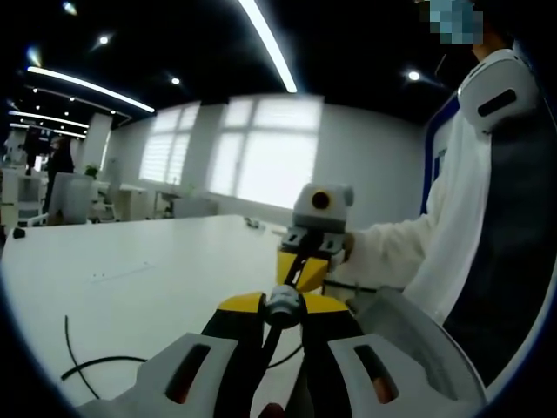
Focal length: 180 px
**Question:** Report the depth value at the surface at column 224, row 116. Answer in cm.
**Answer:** approximately 276 centimeters

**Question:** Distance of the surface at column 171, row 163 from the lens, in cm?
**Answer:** approximately 307 centimeters

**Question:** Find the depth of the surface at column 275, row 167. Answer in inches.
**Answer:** approximately 102 inches

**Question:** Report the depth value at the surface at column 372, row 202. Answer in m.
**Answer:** approximately 2.24 meters

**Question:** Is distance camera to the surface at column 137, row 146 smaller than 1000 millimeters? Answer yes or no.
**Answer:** no

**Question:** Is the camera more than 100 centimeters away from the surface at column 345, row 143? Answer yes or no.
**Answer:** yes

